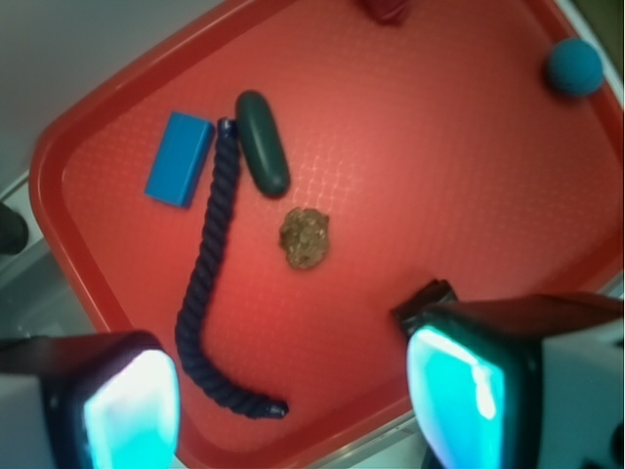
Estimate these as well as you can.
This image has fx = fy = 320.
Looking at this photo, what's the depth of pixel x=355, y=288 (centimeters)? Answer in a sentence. The distance between the lens and pixel x=355, y=288 is 22.3 cm.
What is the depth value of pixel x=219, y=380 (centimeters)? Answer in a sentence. Pixel x=219, y=380 appears at a camera distance of 21.7 cm.
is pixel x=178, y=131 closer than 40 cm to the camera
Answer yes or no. Yes.
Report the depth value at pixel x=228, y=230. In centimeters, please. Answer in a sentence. The estimated depth of pixel x=228, y=230 from the camera is 22.6 cm.
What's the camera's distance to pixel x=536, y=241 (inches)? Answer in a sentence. The distance from the camera to pixel x=536, y=241 is 8.6 in.
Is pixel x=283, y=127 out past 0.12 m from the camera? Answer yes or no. Yes.
